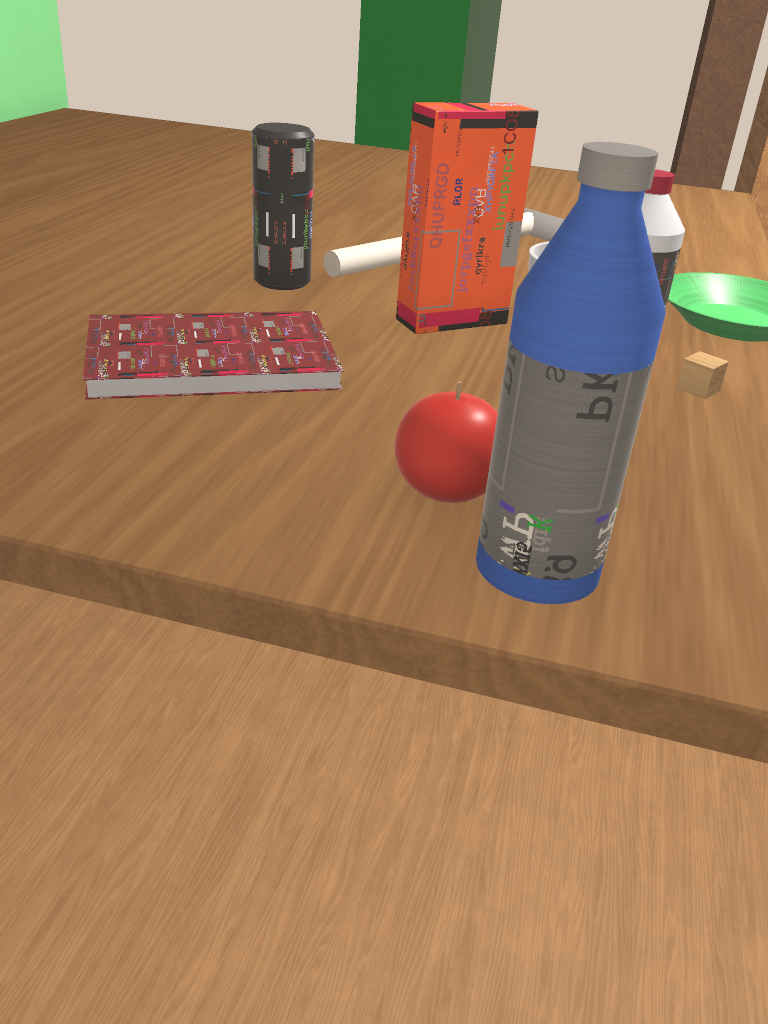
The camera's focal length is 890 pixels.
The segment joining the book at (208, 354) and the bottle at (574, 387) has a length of 33.4 cm.
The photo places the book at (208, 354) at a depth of 63.3 cm.
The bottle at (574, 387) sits 37.7 cm from the camera.
